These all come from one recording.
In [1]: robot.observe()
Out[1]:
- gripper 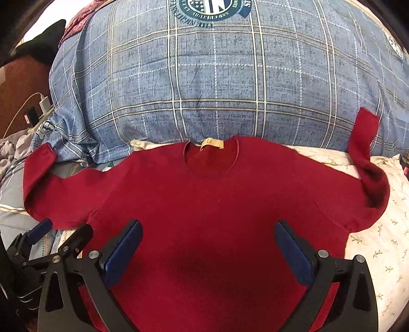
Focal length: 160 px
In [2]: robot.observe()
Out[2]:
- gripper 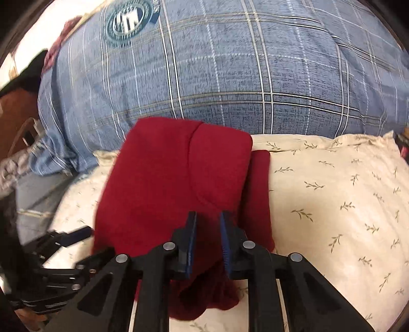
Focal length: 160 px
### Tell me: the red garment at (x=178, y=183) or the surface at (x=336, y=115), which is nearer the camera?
the red garment at (x=178, y=183)

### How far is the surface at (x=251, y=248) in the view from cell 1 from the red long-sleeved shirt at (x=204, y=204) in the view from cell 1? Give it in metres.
0.078 m

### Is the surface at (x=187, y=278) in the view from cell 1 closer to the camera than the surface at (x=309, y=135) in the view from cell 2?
yes

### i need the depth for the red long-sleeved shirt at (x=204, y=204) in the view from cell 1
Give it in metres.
0.193 m

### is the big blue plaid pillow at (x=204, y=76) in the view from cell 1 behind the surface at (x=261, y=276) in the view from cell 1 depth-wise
yes

